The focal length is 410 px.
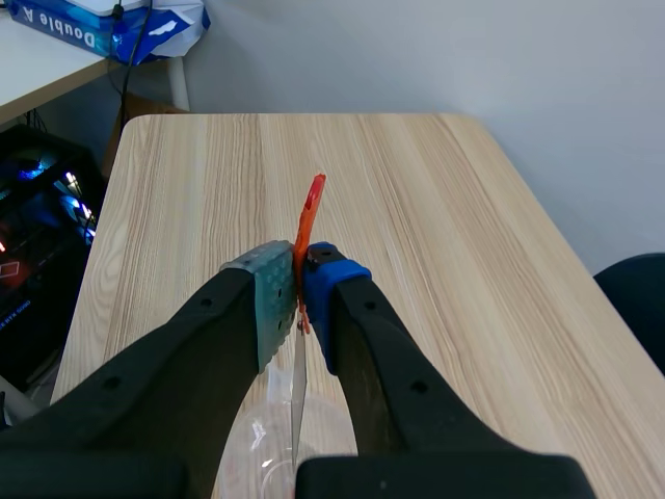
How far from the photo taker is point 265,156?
593mm

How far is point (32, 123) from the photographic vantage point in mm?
1052

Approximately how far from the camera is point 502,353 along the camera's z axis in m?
0.422

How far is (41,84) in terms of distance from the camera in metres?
0.636

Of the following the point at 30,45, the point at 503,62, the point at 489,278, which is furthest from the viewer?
the point at 30,45

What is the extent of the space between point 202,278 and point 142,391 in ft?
1.310

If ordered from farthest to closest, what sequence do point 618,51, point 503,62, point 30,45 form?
point 30,45
point 503,62
point 618,51

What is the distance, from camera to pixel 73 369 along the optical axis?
364mm

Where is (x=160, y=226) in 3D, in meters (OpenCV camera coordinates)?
(-0.214, -0.026, 0.485)

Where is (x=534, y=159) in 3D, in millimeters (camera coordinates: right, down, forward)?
(351, -157, 724)

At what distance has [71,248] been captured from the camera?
102.4cm

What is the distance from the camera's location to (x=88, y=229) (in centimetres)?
110.3

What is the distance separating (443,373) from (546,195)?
1.665ft

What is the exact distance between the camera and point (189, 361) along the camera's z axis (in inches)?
2.92

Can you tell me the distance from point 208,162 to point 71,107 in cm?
76.4

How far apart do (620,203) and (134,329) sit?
0.783 m

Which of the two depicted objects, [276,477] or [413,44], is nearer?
[276,477]

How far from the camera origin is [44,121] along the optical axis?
3.752 feet

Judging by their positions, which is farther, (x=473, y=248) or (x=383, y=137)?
(x=383, y=137)

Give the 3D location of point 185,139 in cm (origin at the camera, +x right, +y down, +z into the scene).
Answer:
(-22.7, -15.9, 59.8)

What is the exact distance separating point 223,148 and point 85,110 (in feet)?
2.301

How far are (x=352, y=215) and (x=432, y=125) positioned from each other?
27.5 cm

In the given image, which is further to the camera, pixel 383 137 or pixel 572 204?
pixel 572 204
